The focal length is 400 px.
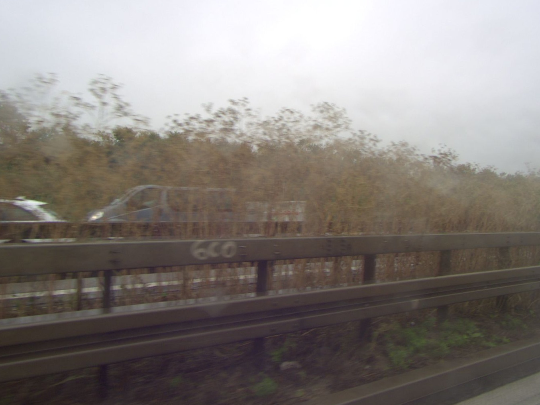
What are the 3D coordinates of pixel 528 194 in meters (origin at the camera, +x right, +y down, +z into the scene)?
(4.45, -0.12, 7.08)

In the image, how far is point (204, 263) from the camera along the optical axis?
3.19 metres

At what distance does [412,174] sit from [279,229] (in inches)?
67.4

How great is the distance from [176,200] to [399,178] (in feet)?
8.94

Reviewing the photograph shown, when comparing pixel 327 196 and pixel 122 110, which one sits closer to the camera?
pixel 122 110

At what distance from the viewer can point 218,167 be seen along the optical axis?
3674 millimetres

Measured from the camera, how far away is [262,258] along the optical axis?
341 cm

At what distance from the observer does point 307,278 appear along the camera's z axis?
186 inches

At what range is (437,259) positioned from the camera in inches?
197

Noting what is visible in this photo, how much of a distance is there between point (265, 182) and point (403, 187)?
5.65ft

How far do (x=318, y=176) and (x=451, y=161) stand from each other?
2.10 m

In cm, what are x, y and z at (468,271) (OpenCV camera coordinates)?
(261, 87, 535)

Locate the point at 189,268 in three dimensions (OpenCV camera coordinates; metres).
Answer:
(-0.71, 0.56, 3.44)

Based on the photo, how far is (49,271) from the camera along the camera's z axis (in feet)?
7.97

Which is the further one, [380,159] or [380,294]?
[380,159]

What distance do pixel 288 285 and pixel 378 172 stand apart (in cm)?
149

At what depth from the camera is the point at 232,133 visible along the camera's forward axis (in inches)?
150

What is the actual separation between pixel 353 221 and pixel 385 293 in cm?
73

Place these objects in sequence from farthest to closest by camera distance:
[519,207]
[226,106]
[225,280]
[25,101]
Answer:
[519,207]
[225,280]
[226,106]
[25,101]

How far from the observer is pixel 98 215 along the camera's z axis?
3.09 m

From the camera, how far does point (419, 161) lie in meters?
4.90

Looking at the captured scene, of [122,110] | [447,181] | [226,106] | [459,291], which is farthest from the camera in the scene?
[447,181]

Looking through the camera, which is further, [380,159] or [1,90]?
[380,159]
